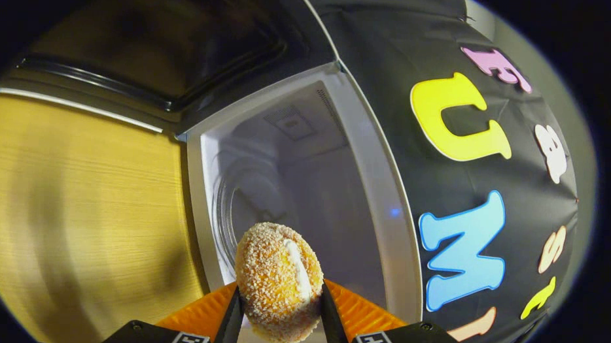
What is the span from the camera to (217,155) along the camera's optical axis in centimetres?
27.1

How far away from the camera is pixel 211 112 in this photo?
234 mm

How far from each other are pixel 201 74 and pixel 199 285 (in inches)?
11.56

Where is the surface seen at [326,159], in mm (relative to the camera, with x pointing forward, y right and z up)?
(447, 45, 31)

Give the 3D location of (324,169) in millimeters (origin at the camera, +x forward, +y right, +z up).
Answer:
(449, 42, 5)

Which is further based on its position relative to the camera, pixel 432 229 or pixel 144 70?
pixel 432 229

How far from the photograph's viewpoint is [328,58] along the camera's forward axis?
19.7 centimetres

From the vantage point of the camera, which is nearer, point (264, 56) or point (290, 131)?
point (264, 56)

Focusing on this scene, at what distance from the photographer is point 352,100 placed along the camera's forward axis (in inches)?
7.63

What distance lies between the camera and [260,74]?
20.2cm

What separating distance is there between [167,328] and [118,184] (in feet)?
0.641

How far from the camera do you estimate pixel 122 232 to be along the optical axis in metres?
0.145

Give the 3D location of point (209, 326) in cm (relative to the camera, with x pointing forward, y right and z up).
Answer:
(6.3, -4.2, -8.1)

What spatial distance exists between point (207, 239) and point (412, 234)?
22.0cm

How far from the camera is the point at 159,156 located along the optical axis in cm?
23.0

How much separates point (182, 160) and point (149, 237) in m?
0.138

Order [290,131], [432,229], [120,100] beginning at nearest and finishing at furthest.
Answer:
[120,100] → [290,131] → [432,229]

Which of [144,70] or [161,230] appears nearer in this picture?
[144,70]

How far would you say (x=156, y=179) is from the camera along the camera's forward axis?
0.214 m

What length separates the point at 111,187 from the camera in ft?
0.494

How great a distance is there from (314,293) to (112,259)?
0.198 metres

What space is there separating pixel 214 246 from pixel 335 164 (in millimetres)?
312

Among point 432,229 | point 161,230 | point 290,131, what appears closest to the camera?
point 161,230
